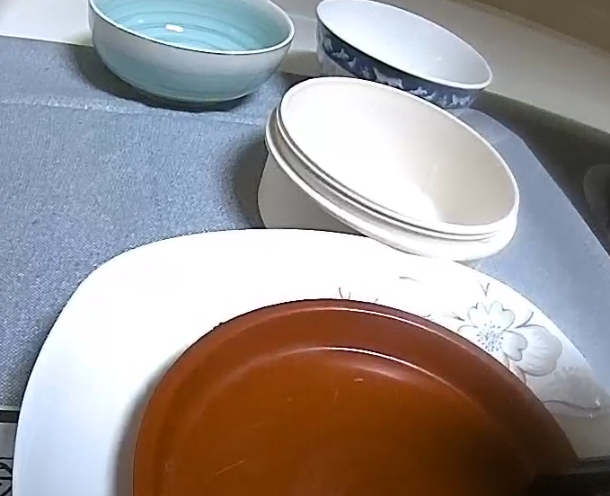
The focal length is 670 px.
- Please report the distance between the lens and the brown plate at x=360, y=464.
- 20.0 cm
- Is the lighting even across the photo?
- No, the lower right is darker.
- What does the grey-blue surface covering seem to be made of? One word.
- Fabric
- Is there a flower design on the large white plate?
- Yes, near its right side.
